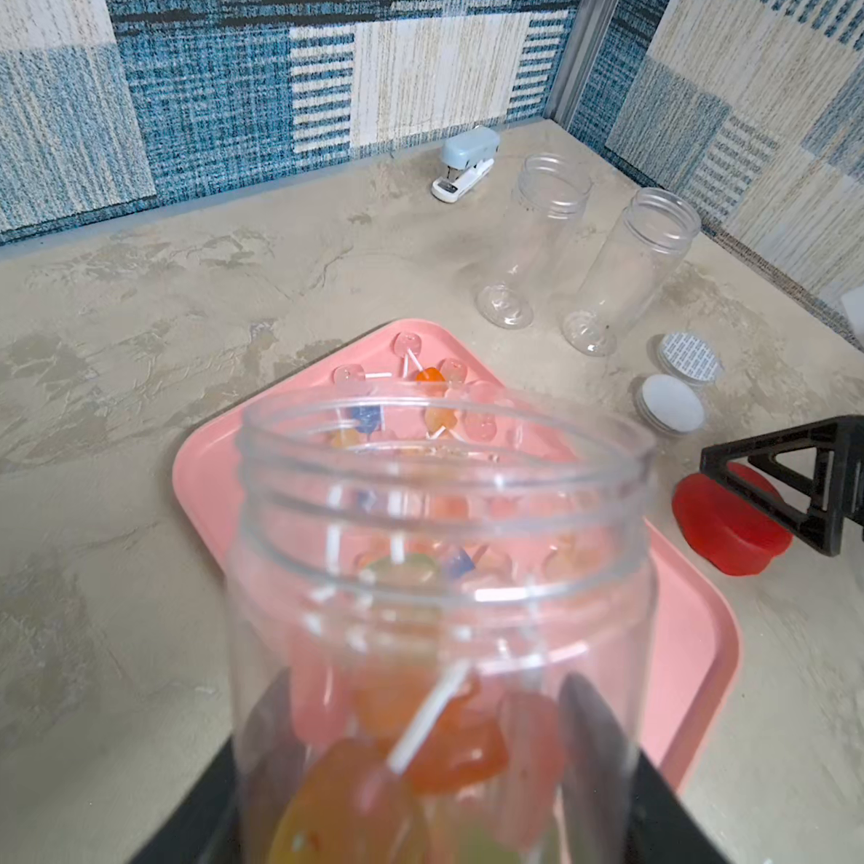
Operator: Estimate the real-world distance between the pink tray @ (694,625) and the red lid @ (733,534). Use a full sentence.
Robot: Taking depth into account, the pink tray @ (694,625) and the red lid @ (733,534) are 2.4 in apart.
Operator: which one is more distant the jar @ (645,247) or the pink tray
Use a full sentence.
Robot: Between the jar @ (645,247) and the pink tray, the one lying at greater depth is the jar.
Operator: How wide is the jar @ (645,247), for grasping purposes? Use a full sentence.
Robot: Side to side, the width of the jar @ (645,247) is about 2.1 in.
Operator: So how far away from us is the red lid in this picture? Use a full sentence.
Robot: The camera is separated from the red lid by 12.4 in.
